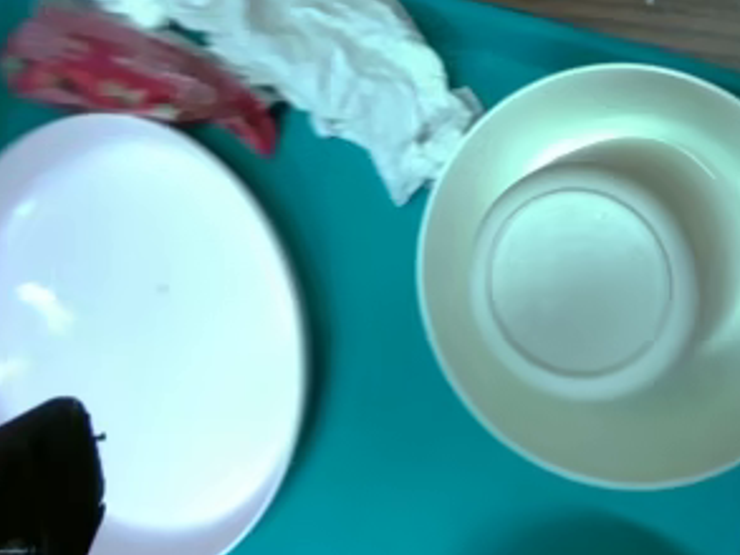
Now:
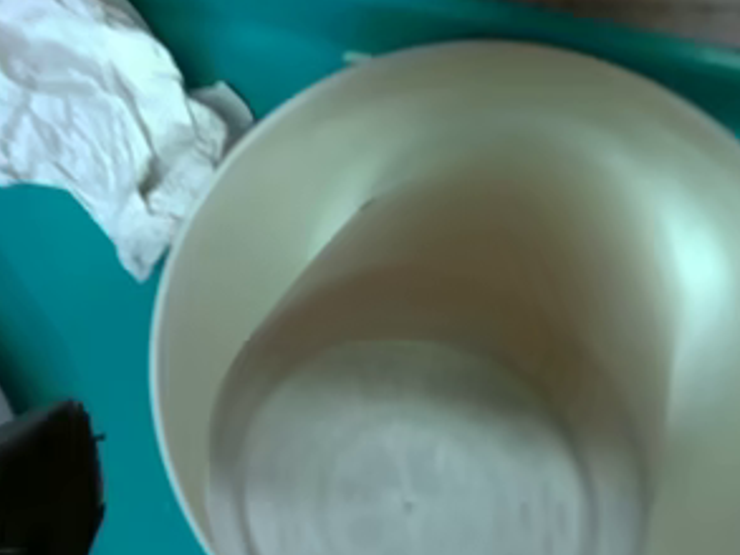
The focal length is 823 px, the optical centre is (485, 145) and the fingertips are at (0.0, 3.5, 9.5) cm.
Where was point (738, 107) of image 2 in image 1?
out of view
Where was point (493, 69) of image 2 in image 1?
[638, 80]
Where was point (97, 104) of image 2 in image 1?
[394, 90]
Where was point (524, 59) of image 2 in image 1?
[661, 81]
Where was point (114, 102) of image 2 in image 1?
[404, 89]
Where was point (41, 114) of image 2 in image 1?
[363, 91]
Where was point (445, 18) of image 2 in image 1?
[614, 55]
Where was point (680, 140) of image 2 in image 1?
out of view
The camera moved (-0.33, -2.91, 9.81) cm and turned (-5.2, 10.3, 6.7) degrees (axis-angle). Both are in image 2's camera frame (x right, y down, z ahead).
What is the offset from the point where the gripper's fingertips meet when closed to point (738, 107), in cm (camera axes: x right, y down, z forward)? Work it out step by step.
Match in image 1: out of view, so can't triangulate
Depth: about 16.6 cm
Right of the camera = (x - centre x) * depth / focal length = (738 - 485) * 16.6 / 823 = 5.1 cm
Down from the camera = (y - centre y) * depth / focal length = (107 - 145) * 16.6 / 823 = -0.8 cm
Offset = (right, down, depth) - fingertips = (5.1, -0.8, 16.6) - (0.0, 3.5, 9.5) = (5.1, -4.3, 7.1) cm
Is that point where the fingertips would close? no
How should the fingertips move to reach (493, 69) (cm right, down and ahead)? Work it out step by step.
Match in image 1: (638, 80)
Lens distortion: small
Without the rotation = (638, 80) rotated by (5.2, -10.3, -6.7) degrees = (477, -3)
Shift in y = -3 - 69 = -72 px
Pixels from centre = -3 - 145 = -148 px
Depth = (focal length * move down - pixels from centre * move ahead) / shift = (823 * (-2.91) - (-148) * 9.81) / (-72) = (-2394.93 - (-1451.88)) / (-72) = -943.05 / (-72) = 13.1 cm
Right of the camera = (x - centre x) * depth / focal length = (493 - 485) * 13.1 / 823 = 0.1 cm
Down from the camera = (y - centre y) * depth / focal length = (69 - 145) * 13.1 / 823 = -1.2 cm
Offset = (right, down, depth) - fingertips = (0.1, -1.2, 13.1) - (0.0, 3.5, 9.5) = (0.1, -4.7, 3.6) cm
Is that point where the fingertips would close? no
